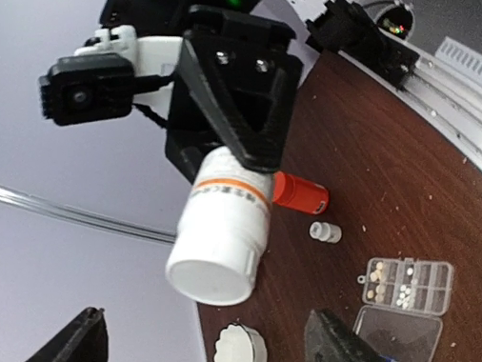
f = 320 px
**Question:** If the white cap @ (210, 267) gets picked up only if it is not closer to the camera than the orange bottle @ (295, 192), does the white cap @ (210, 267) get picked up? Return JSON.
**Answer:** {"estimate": "no"}

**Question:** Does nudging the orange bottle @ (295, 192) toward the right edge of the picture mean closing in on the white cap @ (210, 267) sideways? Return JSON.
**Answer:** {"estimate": "no"}

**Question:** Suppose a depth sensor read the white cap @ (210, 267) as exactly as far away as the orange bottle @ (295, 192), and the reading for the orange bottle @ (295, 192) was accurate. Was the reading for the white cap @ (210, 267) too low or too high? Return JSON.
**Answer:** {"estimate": "too high"}

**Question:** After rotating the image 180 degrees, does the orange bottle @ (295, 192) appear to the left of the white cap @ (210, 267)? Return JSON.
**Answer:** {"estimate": "yes"}

